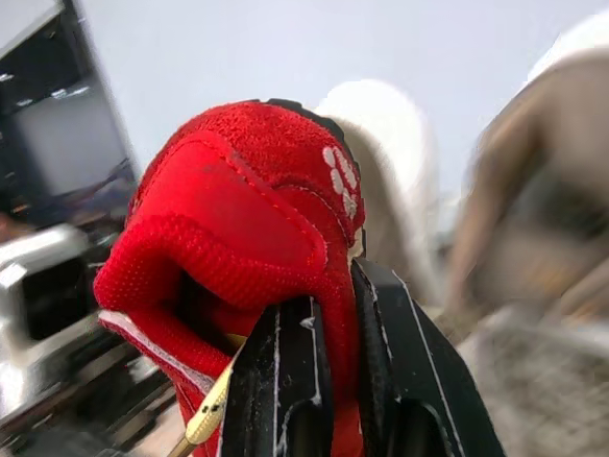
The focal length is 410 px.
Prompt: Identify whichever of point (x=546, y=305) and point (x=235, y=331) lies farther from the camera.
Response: Point (x=546, y=305).

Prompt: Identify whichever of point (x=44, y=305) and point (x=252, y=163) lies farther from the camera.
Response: Point (x=44, y=305).

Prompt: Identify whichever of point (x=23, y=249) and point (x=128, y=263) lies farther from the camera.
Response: Point (x=23, y=249).

